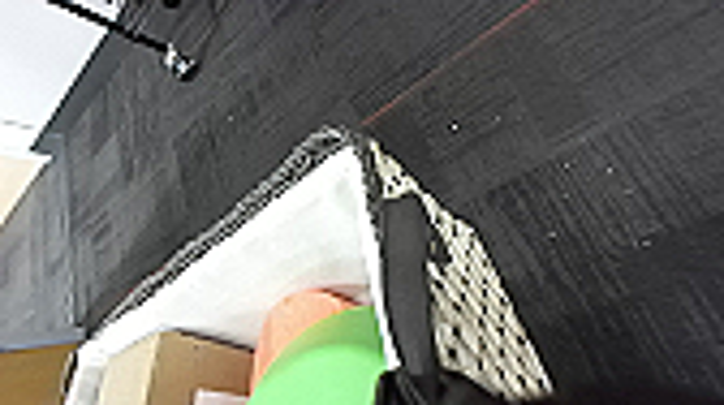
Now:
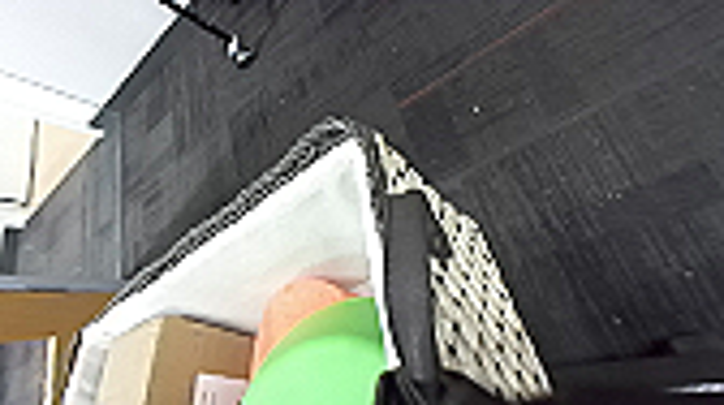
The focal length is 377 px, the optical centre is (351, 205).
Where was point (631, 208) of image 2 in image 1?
[664, 261]
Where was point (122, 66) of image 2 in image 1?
[57, 84]
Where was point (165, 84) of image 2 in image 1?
[108, 100]
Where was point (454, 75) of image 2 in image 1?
[426, 84]
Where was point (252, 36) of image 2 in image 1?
[193, 43]
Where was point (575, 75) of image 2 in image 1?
[577, 82]
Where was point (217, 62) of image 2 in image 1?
[160, 74]
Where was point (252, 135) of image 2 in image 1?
[200, 160]
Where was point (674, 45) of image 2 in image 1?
[710, 39]
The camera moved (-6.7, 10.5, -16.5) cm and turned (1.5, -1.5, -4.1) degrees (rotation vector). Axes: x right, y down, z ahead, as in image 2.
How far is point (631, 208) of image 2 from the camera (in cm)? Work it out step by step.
Match in image 1: (664, 261)
Lens distortion: small
Without the rotation = (664, 261) rotated by (-1.5, 1.5, 4.1) degrees = (677, 296)
Parallax in y = 296 - 208 = 88 px
Pixels from centre = 296 - 205 = 91 px
Depth = (focal length × move down - pixels from centre × move ahead) / parallax = (377 × 10.5 - 91 × (-16.5)) / 88 = (3958.5 - (-1501.5)) / 88 = 5460 / 88 = 62.0 cm
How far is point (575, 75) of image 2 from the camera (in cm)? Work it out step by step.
Match in image 1: (577, 82)
Lens distortion: small
Without the rotation = (577, 82) rotated by (-1.5, 1.5, 4.1) degrees = (597, 108)
Parallax in y = 108 - 75 = 33 px
Pixels from centre = 108 - 205 = -97 px
Depth = (focal length × move down - pixels from centre × move ahead) / parallax = (377 × 10.5 - (-97) × (-16.5)) / 33 = (3958.5 - 1600.5) / 33 = 2358 / 33 = 71.5 cm
